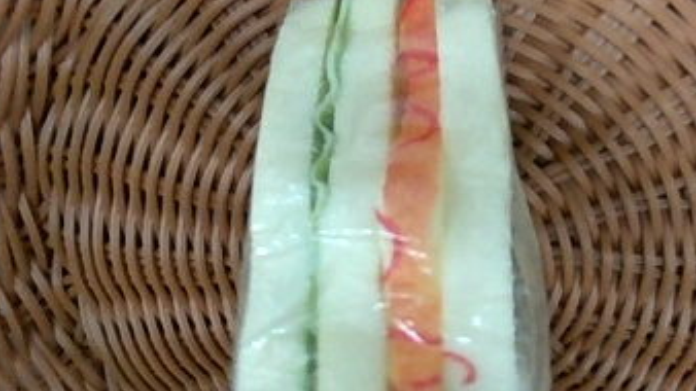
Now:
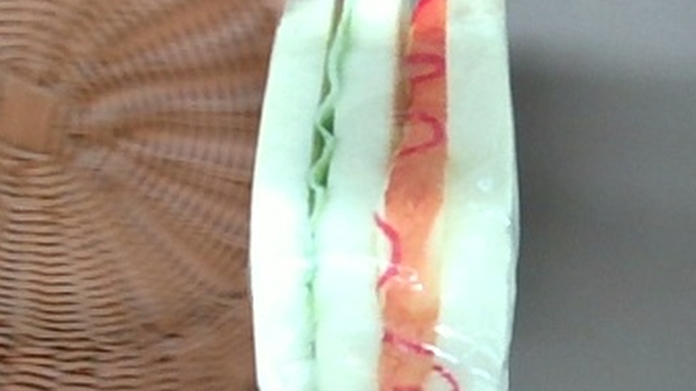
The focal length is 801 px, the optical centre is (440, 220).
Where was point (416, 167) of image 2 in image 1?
moved
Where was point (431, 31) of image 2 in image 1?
moved
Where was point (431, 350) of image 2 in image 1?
moved
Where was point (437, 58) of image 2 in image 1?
moved
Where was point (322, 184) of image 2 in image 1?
moved
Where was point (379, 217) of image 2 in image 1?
moved
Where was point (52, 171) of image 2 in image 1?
hidden
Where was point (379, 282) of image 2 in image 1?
moved
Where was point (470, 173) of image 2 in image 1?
moved
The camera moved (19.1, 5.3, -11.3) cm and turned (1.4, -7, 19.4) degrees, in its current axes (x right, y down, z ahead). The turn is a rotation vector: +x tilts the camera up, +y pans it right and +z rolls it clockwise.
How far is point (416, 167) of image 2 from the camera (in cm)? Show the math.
Match in image 1: it moved, so can't triangulate
Estimated depth ~ 15.0 cm
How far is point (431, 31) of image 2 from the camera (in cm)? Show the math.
Match in image 1: it moved, so can't triangulate
Estimated depth ~ 16.8 cm
